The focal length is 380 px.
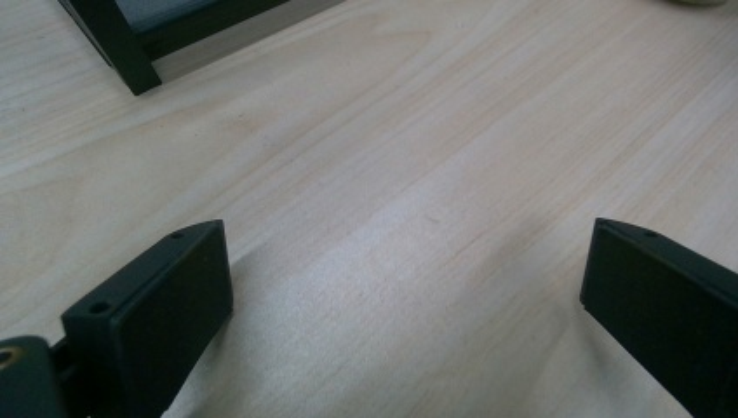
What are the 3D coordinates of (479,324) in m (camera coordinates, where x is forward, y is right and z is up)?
(0.128, 0.037, -0.039)

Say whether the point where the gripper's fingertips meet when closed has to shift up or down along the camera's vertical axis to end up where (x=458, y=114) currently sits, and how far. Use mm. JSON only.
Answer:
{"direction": "up", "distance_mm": 51}

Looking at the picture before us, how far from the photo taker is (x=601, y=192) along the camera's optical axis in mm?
155

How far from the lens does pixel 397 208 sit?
0.148 m

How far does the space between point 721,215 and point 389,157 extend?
0.453 ft

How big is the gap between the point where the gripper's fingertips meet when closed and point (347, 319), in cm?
3.7

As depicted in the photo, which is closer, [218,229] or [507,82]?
[218,229]

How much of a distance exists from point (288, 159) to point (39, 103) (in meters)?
0.118

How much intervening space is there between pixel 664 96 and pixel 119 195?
25.0 cm

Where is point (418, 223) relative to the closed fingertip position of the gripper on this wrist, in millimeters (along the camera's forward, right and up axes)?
(32, 9, 2)

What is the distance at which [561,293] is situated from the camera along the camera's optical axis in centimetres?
13.4

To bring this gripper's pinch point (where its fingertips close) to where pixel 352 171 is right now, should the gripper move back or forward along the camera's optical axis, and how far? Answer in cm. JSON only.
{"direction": "forward", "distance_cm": 4.2}

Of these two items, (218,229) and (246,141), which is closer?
(218,229)

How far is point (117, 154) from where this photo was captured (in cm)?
15.7

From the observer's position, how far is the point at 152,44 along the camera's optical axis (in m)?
0.176

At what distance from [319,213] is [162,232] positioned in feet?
0.192

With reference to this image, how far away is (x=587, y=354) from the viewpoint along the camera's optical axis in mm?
125

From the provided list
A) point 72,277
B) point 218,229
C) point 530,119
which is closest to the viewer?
point 218,229

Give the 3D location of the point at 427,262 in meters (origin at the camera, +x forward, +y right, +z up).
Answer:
(0.138, 0.021, -0.019)

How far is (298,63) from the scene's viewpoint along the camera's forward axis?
188 millimetres

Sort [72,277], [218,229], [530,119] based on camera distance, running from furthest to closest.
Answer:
[530,119], [72,277], [218,229]

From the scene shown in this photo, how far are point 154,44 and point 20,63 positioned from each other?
0.219 feet

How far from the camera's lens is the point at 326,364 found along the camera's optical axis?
12.0 centimetres

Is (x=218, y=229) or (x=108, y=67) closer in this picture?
(x=218, y=229)

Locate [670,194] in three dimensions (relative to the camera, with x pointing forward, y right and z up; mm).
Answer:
(157, 126, 6)

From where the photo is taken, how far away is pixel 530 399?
11.7cm
